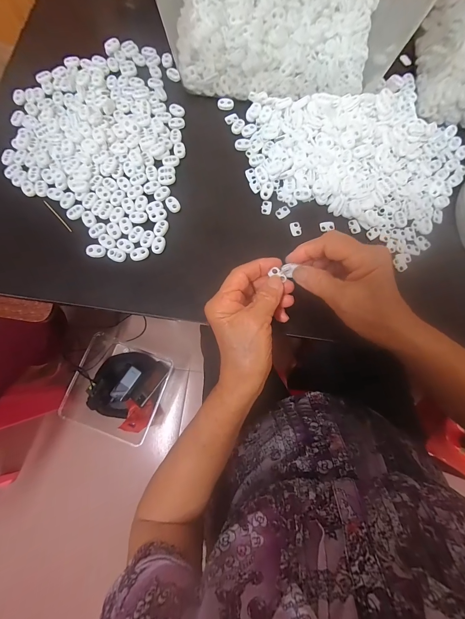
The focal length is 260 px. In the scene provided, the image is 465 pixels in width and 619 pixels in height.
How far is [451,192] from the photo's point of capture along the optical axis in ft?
1.118

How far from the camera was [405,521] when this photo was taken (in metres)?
0.206

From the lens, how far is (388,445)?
0.321m

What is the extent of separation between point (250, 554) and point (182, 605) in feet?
0.196

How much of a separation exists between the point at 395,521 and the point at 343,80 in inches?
20.79

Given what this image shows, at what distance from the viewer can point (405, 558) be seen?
0.603ft

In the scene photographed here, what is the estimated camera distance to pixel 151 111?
359 mm

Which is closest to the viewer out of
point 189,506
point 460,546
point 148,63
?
point 460,546

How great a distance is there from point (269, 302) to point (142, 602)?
253mm

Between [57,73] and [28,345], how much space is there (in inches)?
25.20

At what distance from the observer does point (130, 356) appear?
101.7 centimetres

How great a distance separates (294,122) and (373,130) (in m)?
0.104

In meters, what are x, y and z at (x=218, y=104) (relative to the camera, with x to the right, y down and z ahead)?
(-0.020, -0.290, 0.367)

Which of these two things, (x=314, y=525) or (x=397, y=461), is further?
(x=397, y=461)

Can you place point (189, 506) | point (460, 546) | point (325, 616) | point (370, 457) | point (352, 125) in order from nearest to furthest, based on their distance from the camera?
1. point (325, 616)
2. point (460, 546)
3. point (189, 506)
4. point (370, 457)
5. point (352, 125)

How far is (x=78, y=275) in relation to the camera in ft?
2.443

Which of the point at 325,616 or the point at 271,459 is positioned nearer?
the point at 325,616

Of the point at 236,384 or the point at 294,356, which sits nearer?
the point at 236,384

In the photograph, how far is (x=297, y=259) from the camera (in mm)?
255

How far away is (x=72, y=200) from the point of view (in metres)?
0.331

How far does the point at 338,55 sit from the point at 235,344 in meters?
0.451

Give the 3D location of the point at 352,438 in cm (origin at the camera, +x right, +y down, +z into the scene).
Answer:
(14.8, 15.9, 32.1)

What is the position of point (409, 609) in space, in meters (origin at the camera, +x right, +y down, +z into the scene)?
(0.107, 0.180, 0.156)
